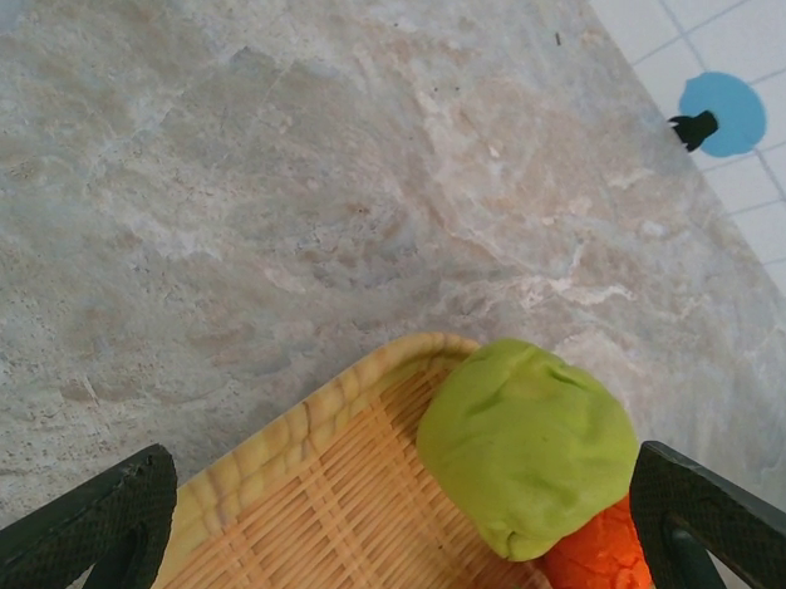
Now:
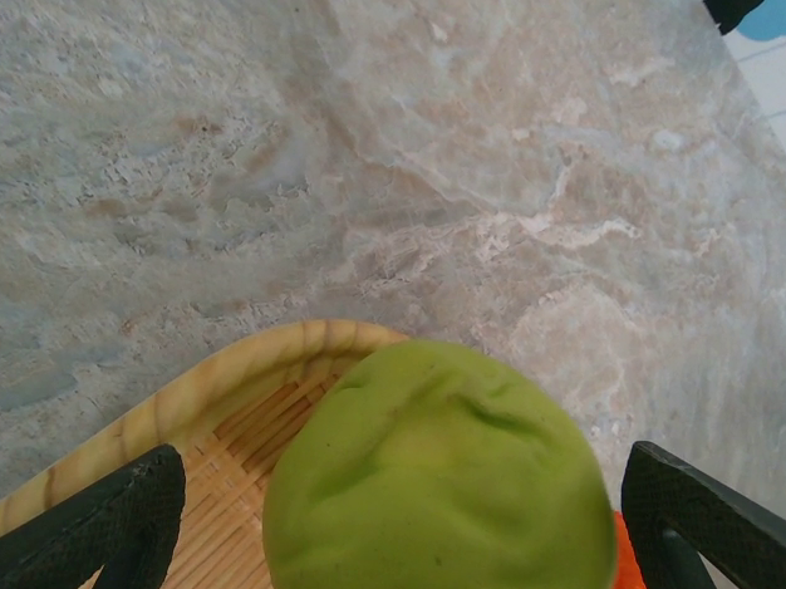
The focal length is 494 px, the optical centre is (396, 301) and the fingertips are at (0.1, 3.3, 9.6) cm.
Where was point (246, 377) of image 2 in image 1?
[402, 361]
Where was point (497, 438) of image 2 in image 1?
[569, 388]
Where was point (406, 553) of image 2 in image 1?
[527, 436]
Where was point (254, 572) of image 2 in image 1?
[393, 500]
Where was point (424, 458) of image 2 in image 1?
[529, 395]
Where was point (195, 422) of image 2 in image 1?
[374, 386]
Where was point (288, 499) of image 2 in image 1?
[449, 418]
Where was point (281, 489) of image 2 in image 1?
[442, 415]
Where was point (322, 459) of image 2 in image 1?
[469, 395]
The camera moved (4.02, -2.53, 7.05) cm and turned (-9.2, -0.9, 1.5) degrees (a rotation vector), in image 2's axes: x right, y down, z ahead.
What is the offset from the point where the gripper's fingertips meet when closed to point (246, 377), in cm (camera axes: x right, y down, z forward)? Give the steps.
Same point in image 1: (402, 361)
Lens distortion: small
With the camera's turn undone = (402, 361) rotated by (9.2, 0.9, -1.5) degrees = (410, 281)
Parallax in x = 410 − 246 = 164 px
Pixels from centre = 410 − 396 = 14 px
Depth = (focal length × move right − pixels from centre × move ahead) ÷ parallax = (494 × 4.02 − 14 × 7.05) ÷ 164 = (1985.88 − 98.7) ÷ 164 = 1887.18 ÷ 164 = 11.5 cm
Right of the camera = (x − centre x) × depth ÷ focal length = (246 − 396) × 11.5 ÷ 494 = -3.5 cm
Down from the camera = (y − centre y) × depth ÷ focal length = (377 − 301) × 11.5 ÷ 494 = 1.8 cm
Offset = (right, down, depth) − fingertips = (-3.5, 1.8, 11.5) − (0.1, 3.3, 9.6) = (-3.6, -1.5, 1.9) cm
Is that point where the fingertips would close? no
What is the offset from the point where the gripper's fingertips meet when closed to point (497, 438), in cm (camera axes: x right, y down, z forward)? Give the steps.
Same point in image 1: (569, 388)
Lens distortion: small
With the camera's turn undone = (569, 388) rotated by (9.2, 0.9, -1.5) degrees = (576, 303)
Parallax in y = 303 − 438 = -135 px
Pixels from centre = 303 − 301 = 2 px
Depth = (focal length × move down − pixels from centre × move ahead) ÷ parallax = (494 × (-2.53) − 2 × 7.05) ÷ (-135) = (-1249.82 − 14.1) ÷ (-135) = -1263.92 ÷ (-135) = 9.4 cm
Right of the camera = (x − centre x) × depth ÷ focal length = (497 − 396) × 9.4 ÷ 494 = 1.9 cm
Down from the camera = (y − centre y) × depth ÷ focal length = (438 − 301) × 9.4 ÷ 494 = 2.6 cm
Offset = (right, down, depth) − fingertips = (1.9, 2.6, 9.4) − (0.1, 3.3, 9.6) = (1.8, -0.7, -0.2) cm
Is that point where the fingertips would close? yes
